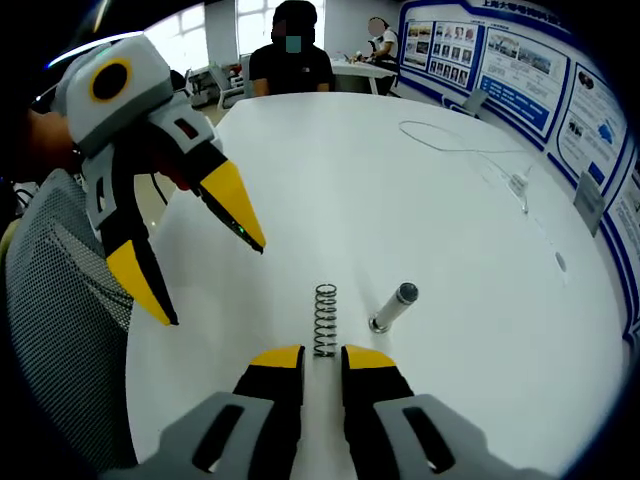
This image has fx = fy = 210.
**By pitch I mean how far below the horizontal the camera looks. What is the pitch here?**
52°

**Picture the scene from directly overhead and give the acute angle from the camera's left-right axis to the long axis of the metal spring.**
89°

